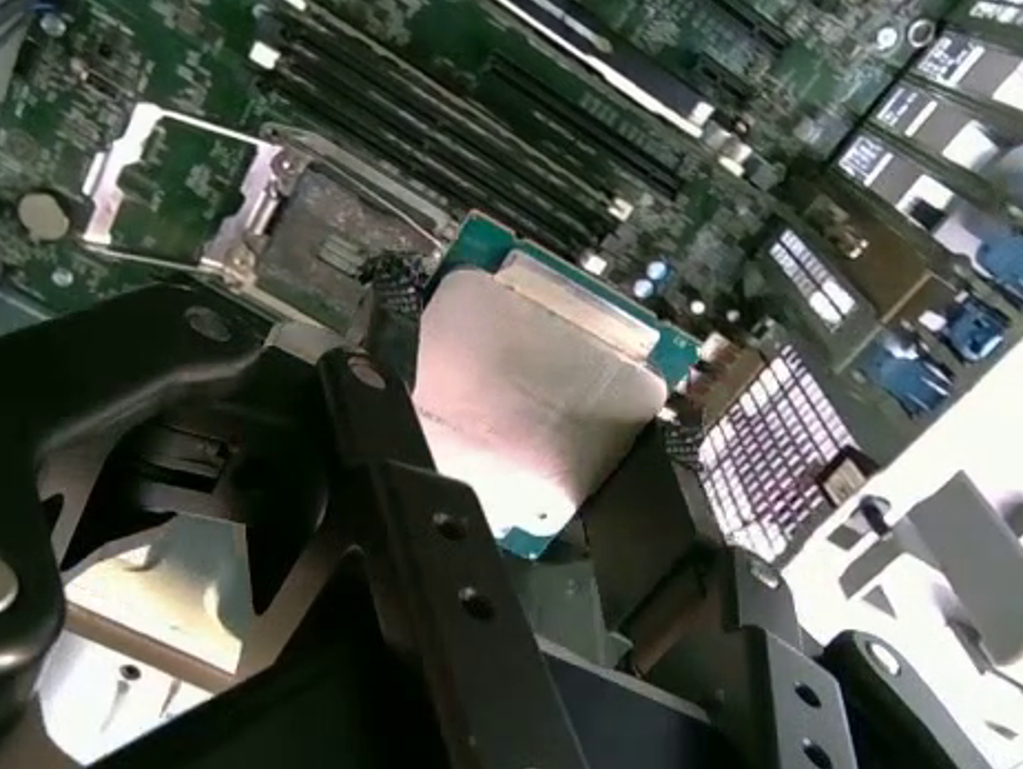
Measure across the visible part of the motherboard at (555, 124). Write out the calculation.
Real span: about 33.4 cm
Edges: (1, 124), (855, 124)
Span in the image = 855 - 1 = 854 px
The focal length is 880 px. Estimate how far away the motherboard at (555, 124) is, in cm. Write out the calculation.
Distance = focal length * real span / span in the image = 880 * 33.4 / 854 = 34.4 cm
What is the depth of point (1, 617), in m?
0.062
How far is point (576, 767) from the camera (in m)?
0.068
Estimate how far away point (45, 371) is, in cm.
8.6
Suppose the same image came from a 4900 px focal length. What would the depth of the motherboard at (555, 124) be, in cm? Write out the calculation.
Distance = focal length * real span / span in the image = 4900 * 33.4 / 854 = 191.6 cm
